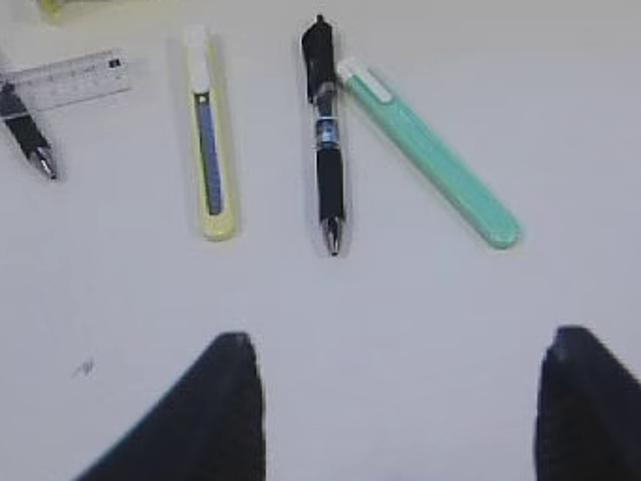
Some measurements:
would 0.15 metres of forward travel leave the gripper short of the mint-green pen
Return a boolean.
true
